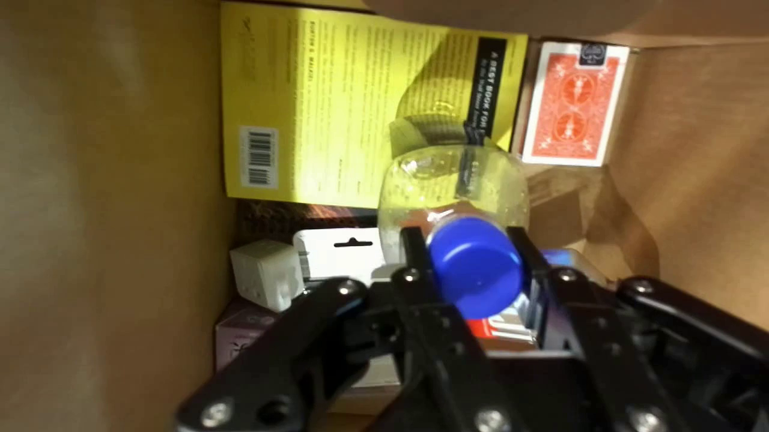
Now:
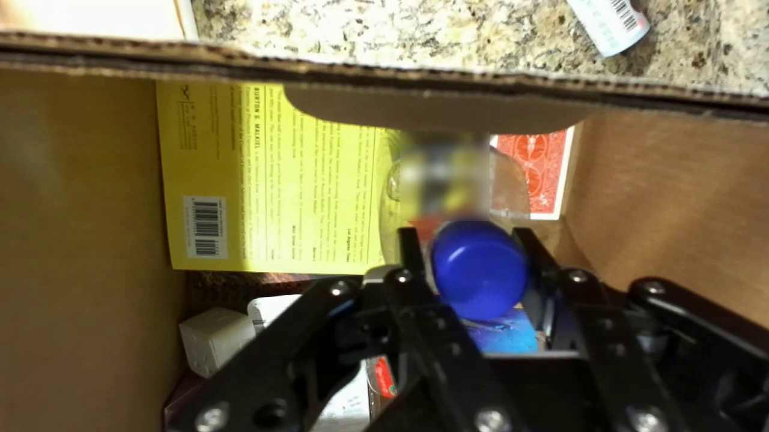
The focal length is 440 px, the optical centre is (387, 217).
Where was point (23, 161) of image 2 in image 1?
[116, 57]
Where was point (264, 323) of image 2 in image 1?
[309, 255]
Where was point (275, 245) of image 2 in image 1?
[322, 178]
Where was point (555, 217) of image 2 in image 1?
[597, 164]
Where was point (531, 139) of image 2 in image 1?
[578, 82]
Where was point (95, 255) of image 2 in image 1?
[167, 163]
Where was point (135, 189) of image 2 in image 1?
[199, 112]
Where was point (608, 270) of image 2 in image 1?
[649, 213]
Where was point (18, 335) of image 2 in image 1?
[109, 214]
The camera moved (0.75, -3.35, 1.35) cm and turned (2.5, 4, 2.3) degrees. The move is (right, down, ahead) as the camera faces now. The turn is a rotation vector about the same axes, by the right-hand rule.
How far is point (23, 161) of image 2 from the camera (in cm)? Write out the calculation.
Match in image 1: (116, 57)
Lens distortion: small
Without the rotation = (116, 57) rotated by (-2.5, -4, -2.3) degrees = (70, 83)
Shift in y = 83 − 161 = -78 px
Pixels from centre = 83 − 217 = -134 px
Depth = (focal length × move down − pixels from centre × move ahead) ÷ shift = (440 × (-3.35) − (-134) × 1.35) ÷ (-78) = (-1474 − (-180.9)) ÷ (-78) = -1293.1 ÷ (-78) = 16.6 cm
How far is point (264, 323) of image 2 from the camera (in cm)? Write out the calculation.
Match in image 1: (309, 255)
Lens distortion: small
Without the rotation = (309, 255) rotated by (-2.5, -4, -2.3) degrees = (278, 279)
Shift in y = 279 − 323 = -44 px
Pixels from centre = 279 − 217 = 62 px
Depth = (focal length × move down − pixels from centre × move ahead) ÷ shift = (440 × (-3.35) − 62 × 1.35) ÷ (-44) = (-1474 − 83.7) ÷ (-44) = -1557.7 ÷ (-44) = 35.4 cm
